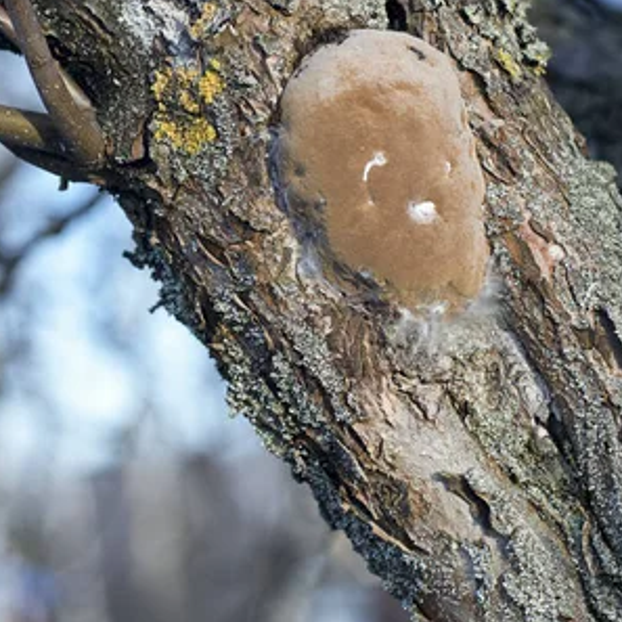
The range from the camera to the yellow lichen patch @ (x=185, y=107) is 393 mm.
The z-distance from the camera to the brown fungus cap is 386 mm.
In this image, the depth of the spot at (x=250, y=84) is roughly 389 mm.
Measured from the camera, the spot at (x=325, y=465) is 400 mm away.
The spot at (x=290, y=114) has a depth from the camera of 385 mm.
